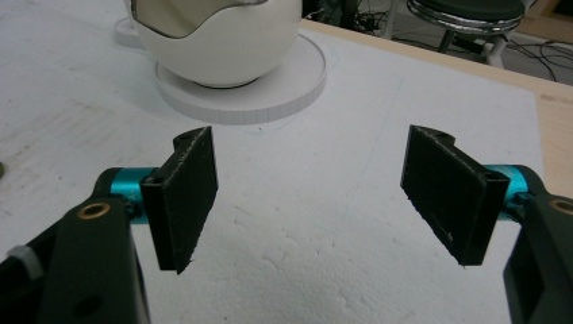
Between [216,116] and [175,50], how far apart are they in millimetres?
59

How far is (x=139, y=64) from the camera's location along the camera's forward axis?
30.4 centimetres

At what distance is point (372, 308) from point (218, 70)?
0.610 ft

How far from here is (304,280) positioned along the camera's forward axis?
0.161 metres

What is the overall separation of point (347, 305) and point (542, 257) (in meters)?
0.110

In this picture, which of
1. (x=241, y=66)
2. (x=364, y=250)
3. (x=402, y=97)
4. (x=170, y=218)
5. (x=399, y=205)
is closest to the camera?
(x=170, y=218)

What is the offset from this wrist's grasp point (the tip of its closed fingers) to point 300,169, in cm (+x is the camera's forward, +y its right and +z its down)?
(10.3, 0.2, -0.1)

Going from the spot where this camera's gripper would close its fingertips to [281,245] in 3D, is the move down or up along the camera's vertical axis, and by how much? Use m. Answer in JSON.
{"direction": "down", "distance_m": 0.043}

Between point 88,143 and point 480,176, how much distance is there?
25.1 centimetres

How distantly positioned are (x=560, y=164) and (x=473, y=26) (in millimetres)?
747

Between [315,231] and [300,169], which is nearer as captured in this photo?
[315,231]

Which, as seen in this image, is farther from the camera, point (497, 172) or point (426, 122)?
point (426, 122)

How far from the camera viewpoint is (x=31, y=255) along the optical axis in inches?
2.49

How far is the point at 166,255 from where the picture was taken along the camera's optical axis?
77 millimetres

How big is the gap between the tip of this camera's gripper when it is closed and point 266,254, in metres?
0.077

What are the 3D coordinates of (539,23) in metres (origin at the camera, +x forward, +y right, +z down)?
(1.909, 1.657, -0.902)

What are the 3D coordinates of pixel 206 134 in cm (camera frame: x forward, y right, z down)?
(10.4, -2.8, -1.0)

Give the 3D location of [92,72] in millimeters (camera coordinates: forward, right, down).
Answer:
(291, -193, -89)

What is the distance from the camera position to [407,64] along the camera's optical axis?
0.325 metres

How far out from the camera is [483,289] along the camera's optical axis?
16.1 cm

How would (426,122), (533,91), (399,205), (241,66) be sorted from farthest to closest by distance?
(533,91), (426,122), (241,66), (399,205)

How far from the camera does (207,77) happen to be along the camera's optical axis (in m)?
0.228

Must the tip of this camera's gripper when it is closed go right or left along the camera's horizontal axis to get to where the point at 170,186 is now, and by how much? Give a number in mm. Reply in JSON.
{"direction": "left", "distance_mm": 38}

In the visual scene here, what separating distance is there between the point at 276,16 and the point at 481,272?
0.680ft

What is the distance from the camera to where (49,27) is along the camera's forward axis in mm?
354

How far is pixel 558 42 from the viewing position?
1.893 meters

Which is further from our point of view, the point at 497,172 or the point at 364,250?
the point at 364,250
